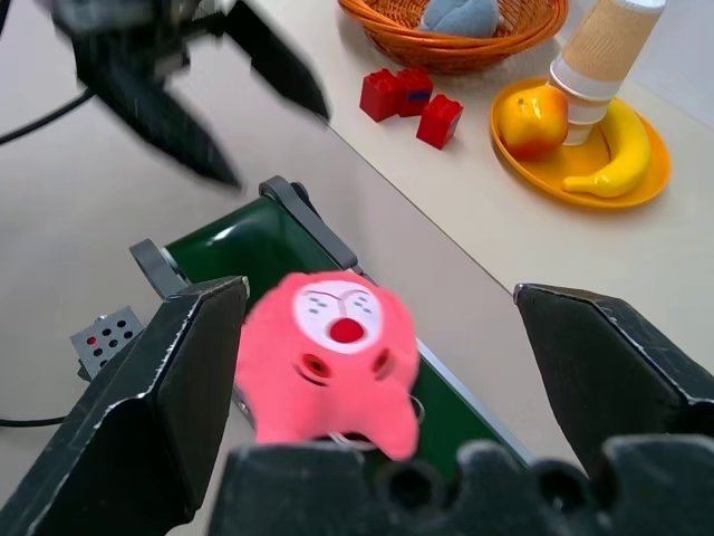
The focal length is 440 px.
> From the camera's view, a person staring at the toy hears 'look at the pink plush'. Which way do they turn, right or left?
left
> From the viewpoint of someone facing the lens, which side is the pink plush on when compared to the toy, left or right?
right
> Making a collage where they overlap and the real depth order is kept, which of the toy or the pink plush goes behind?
the toy
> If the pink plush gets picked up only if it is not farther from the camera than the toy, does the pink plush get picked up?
yes
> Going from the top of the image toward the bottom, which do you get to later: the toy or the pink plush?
the pink plush
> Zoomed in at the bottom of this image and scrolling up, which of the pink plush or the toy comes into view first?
the pink plush
